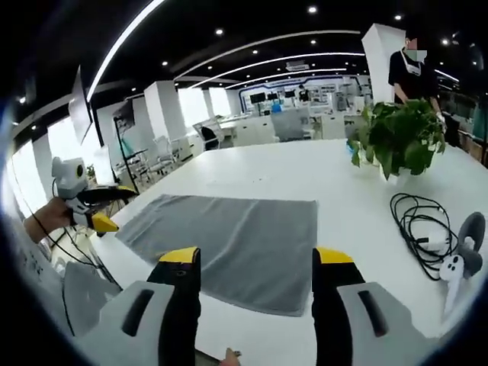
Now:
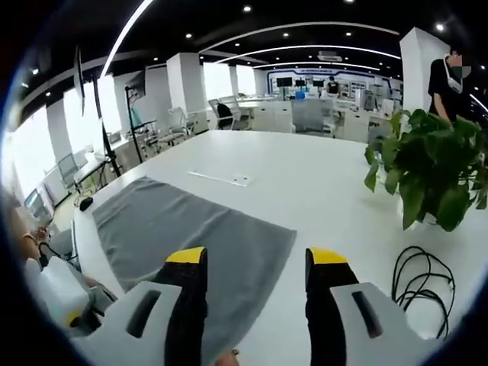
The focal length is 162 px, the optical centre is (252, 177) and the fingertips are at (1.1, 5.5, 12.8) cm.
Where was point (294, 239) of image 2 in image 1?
[316, 206]
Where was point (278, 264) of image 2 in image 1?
[313, 226]
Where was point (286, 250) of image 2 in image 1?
[314, 216]
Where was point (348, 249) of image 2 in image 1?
[353, 209]
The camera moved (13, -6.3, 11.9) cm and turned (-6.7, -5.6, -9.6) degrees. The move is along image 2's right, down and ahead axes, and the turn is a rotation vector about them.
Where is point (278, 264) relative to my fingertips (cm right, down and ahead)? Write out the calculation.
In image 1: (313, 226)
Lens distortion: too large to triangulate
Depth ~ 26.2 cm
Right of the camera ~ 4.7 cm
Down from the camera ~ 15.7 cm
Offset = (right, down, depth) - fingertips = (4.7, 15.7, 26.2) - (1.1, 5.5, 12.8) = (3.6, 10.2, 13.4) cm
Is that point where the fingertips would close? no
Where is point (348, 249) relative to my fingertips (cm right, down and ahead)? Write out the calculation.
In image 1: (353, 209)
Lens distortion: too large to triangulate
Depth ~ 26.0 cm
Right of the camera ~ 19.3 cm
Down from the camera ~ 14.5 cm
Offset = (right, down, depth) - fingertips = (19.3, 14.5, 26.0) - (1.1, 5.5, 12.8) = (18.2, 9.0, 13.2) cm
Is that point where the fingertips would close? no
